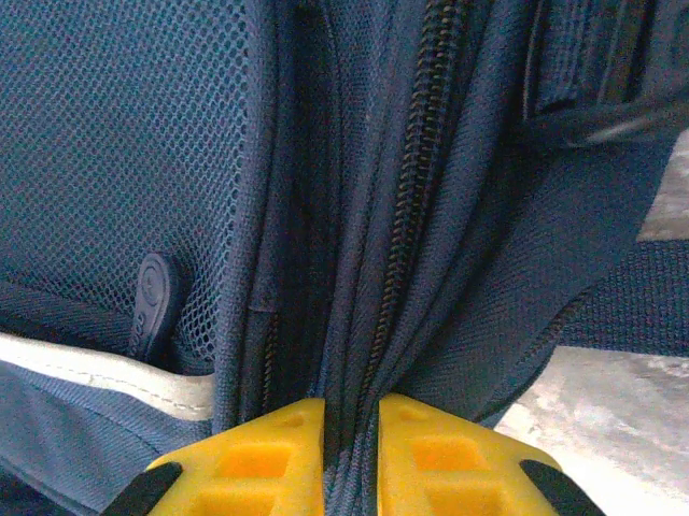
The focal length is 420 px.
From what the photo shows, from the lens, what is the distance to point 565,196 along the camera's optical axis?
0.078m

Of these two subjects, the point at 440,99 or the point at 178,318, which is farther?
the point at 178,318

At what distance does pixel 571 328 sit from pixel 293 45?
0.085 meters

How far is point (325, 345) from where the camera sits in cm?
9.2

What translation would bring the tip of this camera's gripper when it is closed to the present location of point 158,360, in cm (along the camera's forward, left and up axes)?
(1.3, 4.9, 0.9)

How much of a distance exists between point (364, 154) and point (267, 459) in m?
0.058

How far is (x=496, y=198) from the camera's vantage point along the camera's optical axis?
0.082 metres

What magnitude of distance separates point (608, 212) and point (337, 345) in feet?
0.189

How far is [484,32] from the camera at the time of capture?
7.2cm

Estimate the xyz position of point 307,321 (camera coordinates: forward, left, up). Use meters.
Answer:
(0.095, 0.009, -0.014)

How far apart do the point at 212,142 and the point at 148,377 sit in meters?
0.057

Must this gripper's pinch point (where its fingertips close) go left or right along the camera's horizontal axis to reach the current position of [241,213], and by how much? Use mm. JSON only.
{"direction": "left", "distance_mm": 22}

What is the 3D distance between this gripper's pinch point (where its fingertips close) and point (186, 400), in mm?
39

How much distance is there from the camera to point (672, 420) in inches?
3.46

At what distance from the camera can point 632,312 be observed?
8.8 cm

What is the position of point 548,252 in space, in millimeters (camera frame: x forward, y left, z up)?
(80, -39, 1)

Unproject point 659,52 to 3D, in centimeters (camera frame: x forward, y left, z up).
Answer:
(6.9, -5.2, 3.4)

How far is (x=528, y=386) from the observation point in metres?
0.099

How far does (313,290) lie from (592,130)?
6.1 centimetres

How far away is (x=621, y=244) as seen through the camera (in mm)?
80

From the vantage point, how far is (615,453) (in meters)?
0.095

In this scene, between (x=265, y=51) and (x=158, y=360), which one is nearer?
(x=265, y=51)

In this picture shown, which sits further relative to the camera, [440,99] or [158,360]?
[158,360]
